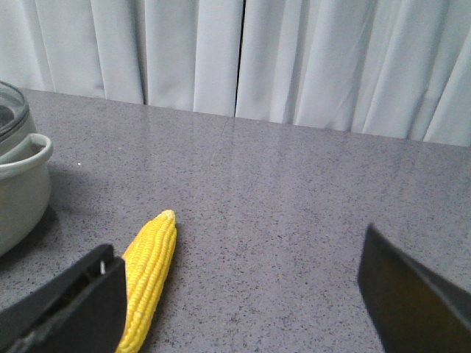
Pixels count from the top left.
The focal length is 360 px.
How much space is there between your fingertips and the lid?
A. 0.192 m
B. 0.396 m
B. 0.396 m
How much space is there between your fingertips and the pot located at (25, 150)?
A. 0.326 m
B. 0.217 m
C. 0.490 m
A. 0.326 m
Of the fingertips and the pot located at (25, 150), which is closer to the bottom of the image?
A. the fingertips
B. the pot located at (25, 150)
A. the fingertips
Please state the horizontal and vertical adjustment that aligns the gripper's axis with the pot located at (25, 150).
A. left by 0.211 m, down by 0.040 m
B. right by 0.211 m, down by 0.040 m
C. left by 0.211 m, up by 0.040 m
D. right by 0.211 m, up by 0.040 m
A. left by 0.211 m, down by 0.040 m
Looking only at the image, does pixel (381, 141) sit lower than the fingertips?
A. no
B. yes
A. no
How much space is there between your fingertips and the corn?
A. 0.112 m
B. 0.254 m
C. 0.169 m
B. 0.254 m
